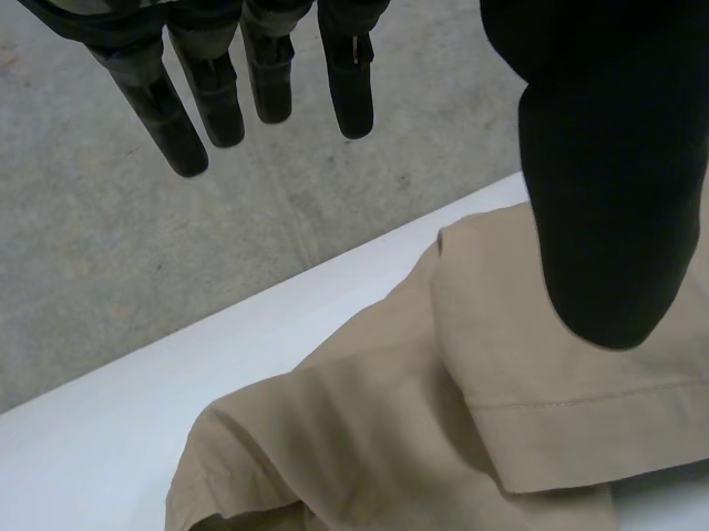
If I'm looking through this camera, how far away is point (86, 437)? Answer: Close to 45.6 centimetres.
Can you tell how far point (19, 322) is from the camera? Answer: Around 58.9 centimetres.
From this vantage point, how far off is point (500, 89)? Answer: 80.7 centimetres, roughly.
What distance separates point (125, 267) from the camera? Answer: 62.8 centimetres or so.
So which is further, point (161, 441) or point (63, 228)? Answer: Farther: point (63, 228)
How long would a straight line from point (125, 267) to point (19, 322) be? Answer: That's roughly 15.2 centimetres.
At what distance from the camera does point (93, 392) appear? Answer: About 55.0 centimetres from the camera.
